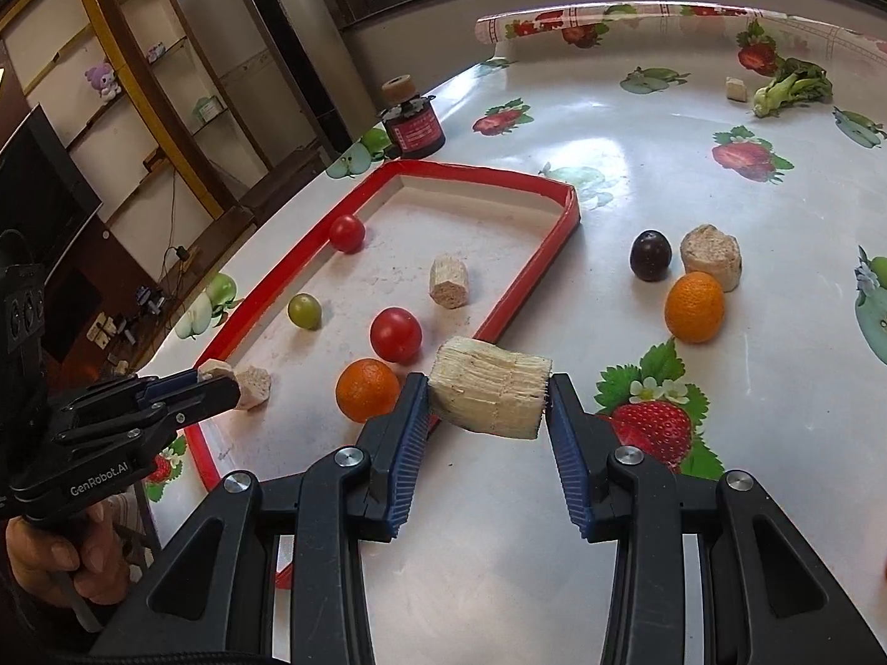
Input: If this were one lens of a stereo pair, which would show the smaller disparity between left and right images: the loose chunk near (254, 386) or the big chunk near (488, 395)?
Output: the loose chunk
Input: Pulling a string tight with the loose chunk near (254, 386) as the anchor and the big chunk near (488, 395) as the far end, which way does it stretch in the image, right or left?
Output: right
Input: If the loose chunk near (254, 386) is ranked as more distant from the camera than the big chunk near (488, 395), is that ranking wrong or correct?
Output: correct
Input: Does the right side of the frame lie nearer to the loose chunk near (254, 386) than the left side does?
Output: no
